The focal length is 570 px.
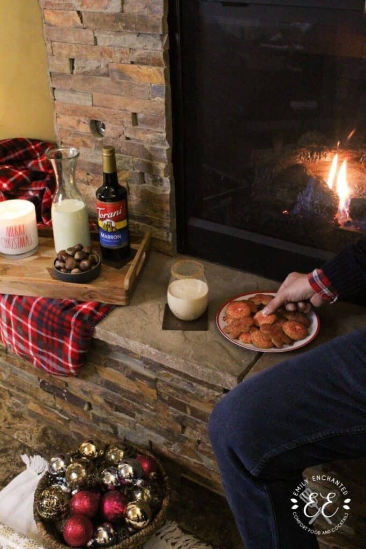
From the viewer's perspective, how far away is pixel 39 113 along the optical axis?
1.94 meters

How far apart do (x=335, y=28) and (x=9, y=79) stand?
1158 millimetres

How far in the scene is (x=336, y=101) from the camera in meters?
1.28

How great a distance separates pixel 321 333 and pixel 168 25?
827 mm

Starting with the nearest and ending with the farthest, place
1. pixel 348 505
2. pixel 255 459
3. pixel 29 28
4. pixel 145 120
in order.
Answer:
pixel 255 459, pixel 348 505, pixel 145 120, pixel 29 28

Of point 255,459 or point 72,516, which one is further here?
point 72,516

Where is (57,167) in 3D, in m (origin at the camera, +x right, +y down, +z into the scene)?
(-0.33, -0.28, 1.48)

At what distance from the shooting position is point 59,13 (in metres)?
1.49

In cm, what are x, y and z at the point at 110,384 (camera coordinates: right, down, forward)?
(-19, 29, 149)

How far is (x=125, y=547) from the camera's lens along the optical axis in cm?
121

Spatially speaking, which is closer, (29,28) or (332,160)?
(332,160)

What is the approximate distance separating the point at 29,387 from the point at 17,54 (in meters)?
1.08

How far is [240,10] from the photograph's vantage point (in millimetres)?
1292

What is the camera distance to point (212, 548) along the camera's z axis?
134 centimetres

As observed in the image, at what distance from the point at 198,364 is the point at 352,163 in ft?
1.96

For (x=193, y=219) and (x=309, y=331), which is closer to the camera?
(x=309, y=331)

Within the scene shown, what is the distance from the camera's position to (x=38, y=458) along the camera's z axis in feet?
5.04

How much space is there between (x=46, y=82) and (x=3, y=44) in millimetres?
181

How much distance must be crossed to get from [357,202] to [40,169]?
3.39 feet

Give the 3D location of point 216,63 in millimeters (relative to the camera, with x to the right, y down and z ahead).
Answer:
(83, -516, 1385)

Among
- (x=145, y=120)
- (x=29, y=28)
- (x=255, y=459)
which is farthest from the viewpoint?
(x=29, y=28)

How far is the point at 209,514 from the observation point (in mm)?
1438

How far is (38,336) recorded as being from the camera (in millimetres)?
1445
